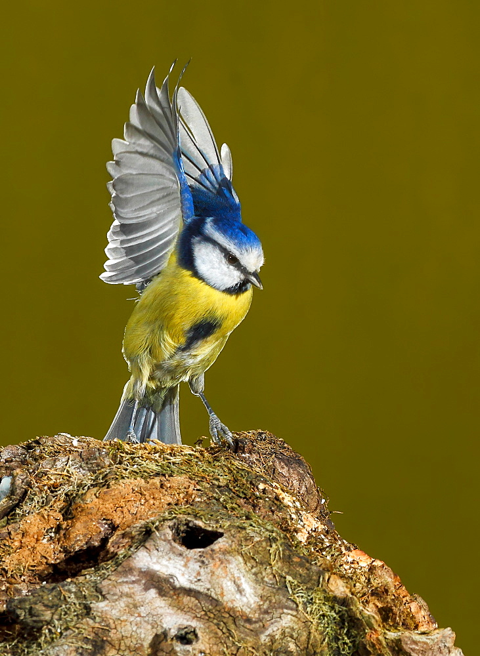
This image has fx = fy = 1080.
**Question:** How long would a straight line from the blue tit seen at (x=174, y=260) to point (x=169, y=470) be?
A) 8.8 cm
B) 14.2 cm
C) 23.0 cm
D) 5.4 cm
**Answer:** A

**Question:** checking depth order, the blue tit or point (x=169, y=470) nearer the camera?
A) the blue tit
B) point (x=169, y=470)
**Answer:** B

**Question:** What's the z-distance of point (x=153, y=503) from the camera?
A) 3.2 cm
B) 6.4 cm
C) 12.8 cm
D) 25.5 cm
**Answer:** D

